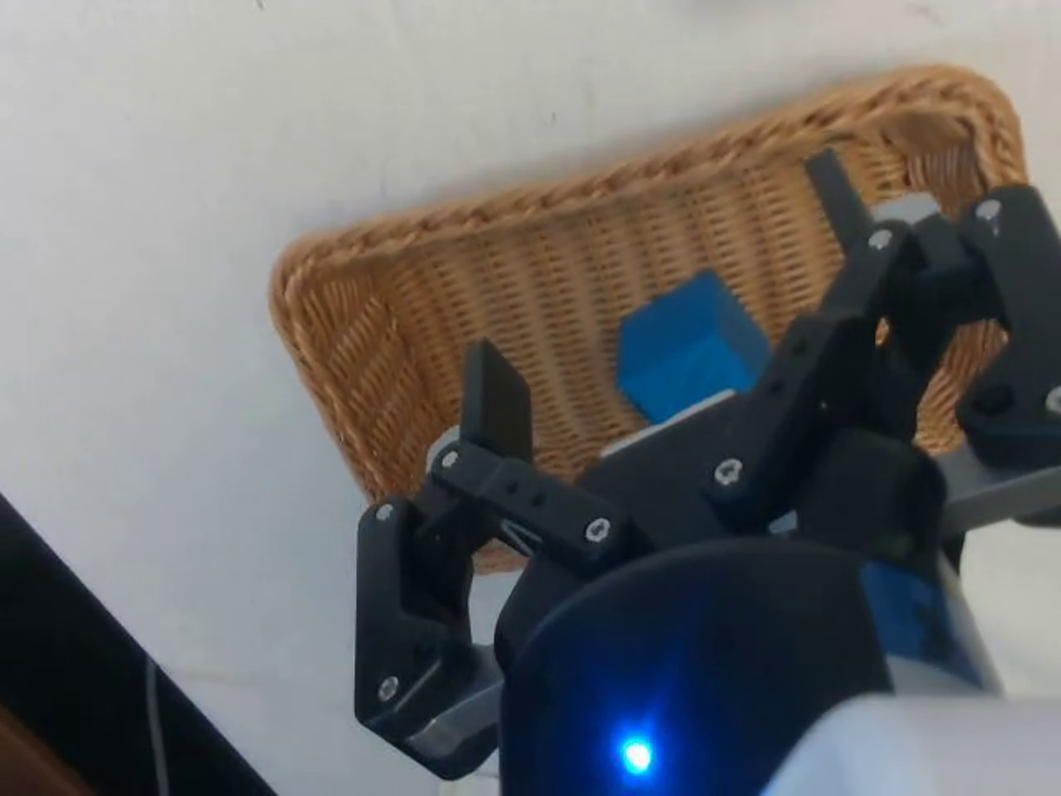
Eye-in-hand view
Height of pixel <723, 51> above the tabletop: 0 in
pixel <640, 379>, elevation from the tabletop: 3 in
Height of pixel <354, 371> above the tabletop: 2 in
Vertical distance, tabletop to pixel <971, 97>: 2 in
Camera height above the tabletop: 16 in
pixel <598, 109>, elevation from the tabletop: 0 in
